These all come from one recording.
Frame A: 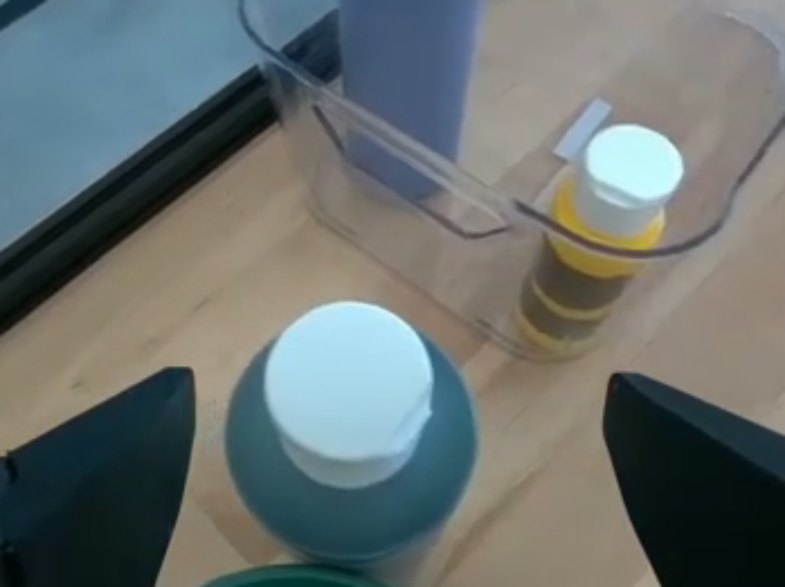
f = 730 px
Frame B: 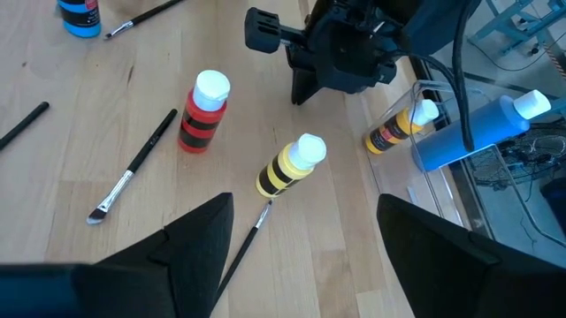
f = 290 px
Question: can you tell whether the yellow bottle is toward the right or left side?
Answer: right

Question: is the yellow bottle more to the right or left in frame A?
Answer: right

